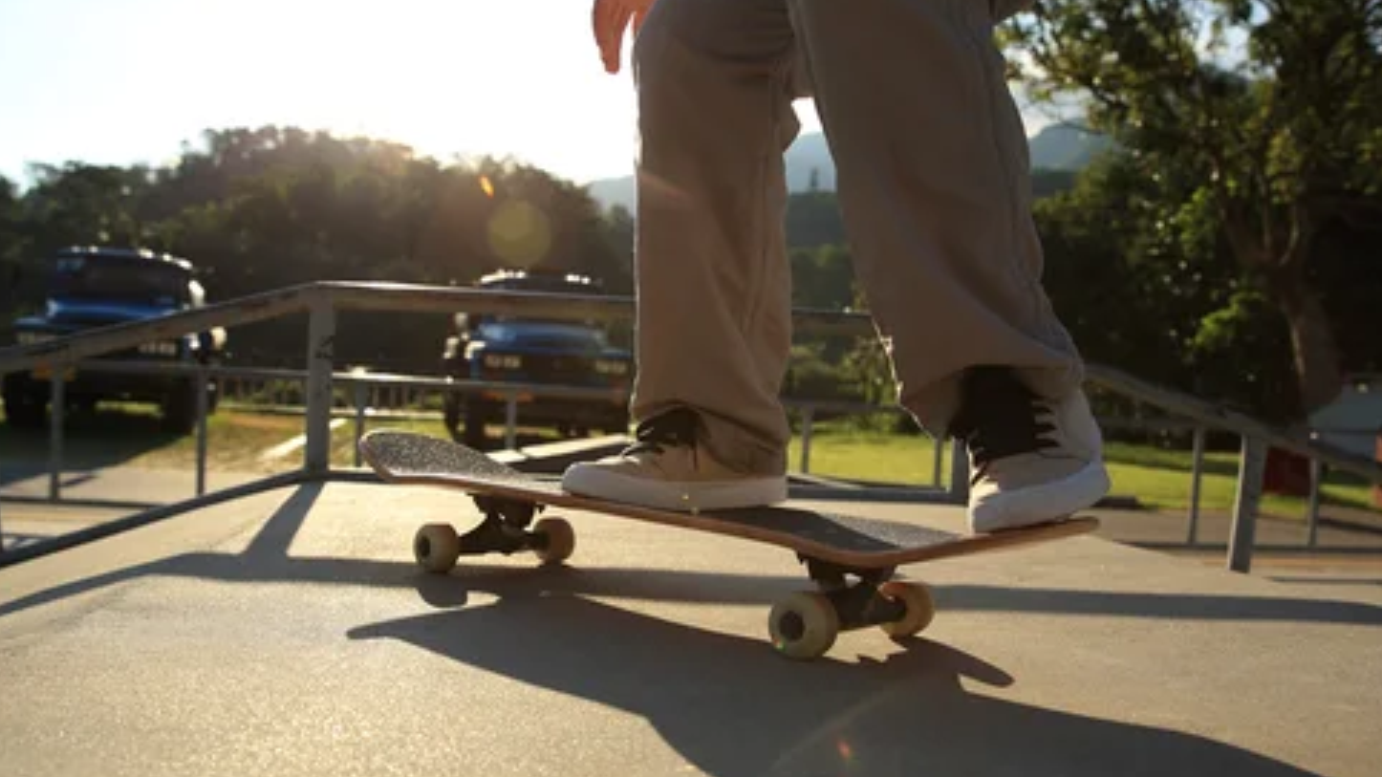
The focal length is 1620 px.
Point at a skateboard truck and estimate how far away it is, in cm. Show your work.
Location: (847, 609)
Opposite edges: (769, 620), (930, 594)
Apparent span = √((930 - 769)² + (620 - 594)²) = 163 px
True span ≈ 15.6 cm
Depth = focal length × true span / apparent span = 1620 × 15.6 / 163 = 155.0 cm
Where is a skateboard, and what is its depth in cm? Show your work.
Location: (809, 534)
Opposite edges: (368, 465), (1090, 528)
Apparent span = √((1090 - 368)² + (528 - 465)²) = 725 px
True span ≈ 71.7 cm
Depth = focal length × true span / apparent span = 1620 × 71.7 / 725 = 160.2 cm
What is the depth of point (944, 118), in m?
1.450
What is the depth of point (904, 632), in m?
1.603
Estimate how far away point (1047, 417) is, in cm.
149.0
